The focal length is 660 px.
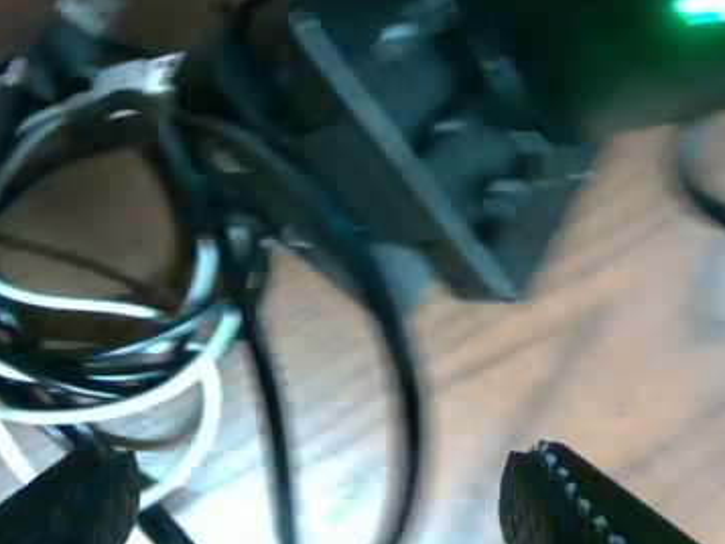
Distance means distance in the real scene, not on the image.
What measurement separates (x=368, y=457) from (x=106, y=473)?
0.462ft

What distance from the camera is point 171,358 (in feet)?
0.627

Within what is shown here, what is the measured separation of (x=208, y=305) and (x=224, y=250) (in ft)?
0.057

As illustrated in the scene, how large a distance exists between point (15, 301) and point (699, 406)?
10.22 inches

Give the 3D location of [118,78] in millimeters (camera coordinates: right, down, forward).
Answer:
(-67, -53, 175)

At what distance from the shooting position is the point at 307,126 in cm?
10.3

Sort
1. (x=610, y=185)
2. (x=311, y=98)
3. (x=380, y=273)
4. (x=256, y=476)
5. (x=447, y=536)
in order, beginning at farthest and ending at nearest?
(x=610, y=185) > (x=447, y=536) > (x=256, y=476) > (x=380, y=273) > (x=311, y=98)

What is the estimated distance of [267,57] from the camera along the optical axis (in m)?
0.099

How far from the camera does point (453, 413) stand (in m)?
0.234

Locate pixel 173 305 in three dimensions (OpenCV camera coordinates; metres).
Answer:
(-0.057, 0.010, 0.197)

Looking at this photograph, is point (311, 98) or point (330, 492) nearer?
point (311, 98)

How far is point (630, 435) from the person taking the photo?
26.5 centimetres

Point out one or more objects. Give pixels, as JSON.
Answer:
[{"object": "plug", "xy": [88, 5]}, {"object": "black cable", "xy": [260, 350]}]

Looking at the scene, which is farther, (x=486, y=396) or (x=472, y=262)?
(x=486, y=396)

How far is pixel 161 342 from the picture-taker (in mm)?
189

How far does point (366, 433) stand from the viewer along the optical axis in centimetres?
22.1

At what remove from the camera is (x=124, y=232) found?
0.627 feet

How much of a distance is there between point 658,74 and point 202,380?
15.1cm
